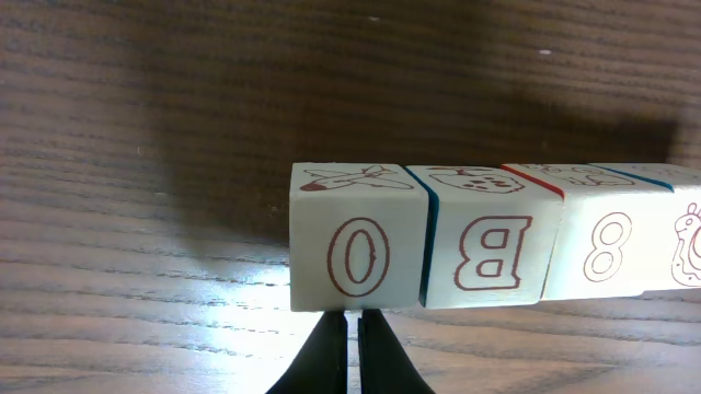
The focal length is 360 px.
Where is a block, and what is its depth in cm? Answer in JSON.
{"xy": [358, 203], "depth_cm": 7.3}
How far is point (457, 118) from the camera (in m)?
0.103
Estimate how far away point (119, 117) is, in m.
0.091
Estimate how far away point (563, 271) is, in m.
0.086
